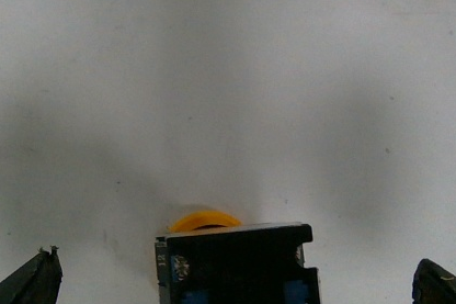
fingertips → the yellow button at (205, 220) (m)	0.06
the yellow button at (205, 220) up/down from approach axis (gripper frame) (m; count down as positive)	0.03
